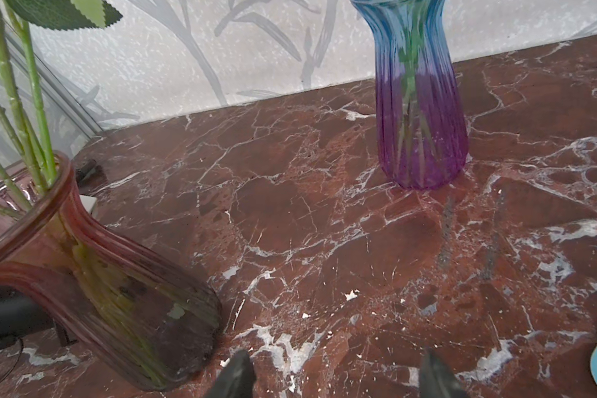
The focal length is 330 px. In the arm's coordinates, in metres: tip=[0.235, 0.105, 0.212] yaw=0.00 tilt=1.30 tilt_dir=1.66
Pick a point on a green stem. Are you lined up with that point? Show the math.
Green stem: at (1, 208)
Spot straight below the gripper: below the image
Gap right in the image ≈ -0.245 m
Gap up in the image ≈ 0.124 m
Image right, in the arm's axes = (cos(yaw), sin(yaw)) = (cos(0.00), sin(0.00)) = (1.000, 0.000)
Image up, in the arm's axes = (-sin(yaw), cos(yaw)) = (0.000, 1.000)
Move = gap right × image right + gap up × image up = -0.245 × (1.000, 0.000) + 0.124 × (0.000, 1.000) = (-0.245, 0.124) m
Goal = tip + move = (0.235, 0.105) + (-0.245, 0.124) = (-0.010, 0.229) m
Length of the move = √((-0.245)² + 0.124²) = 0.275 m
Lined up (within 0.02 m)? 0.275 ≥ 0.02, so no
